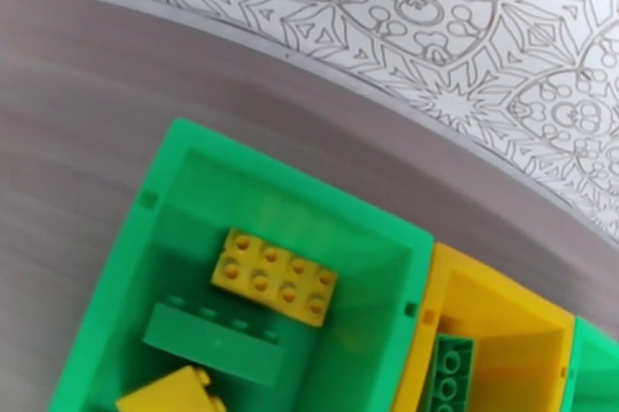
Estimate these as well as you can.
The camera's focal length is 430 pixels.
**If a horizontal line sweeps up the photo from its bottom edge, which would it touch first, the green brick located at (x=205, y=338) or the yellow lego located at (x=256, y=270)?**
the green brick

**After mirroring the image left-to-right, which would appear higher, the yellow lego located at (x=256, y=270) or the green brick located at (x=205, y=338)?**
the yellow lego

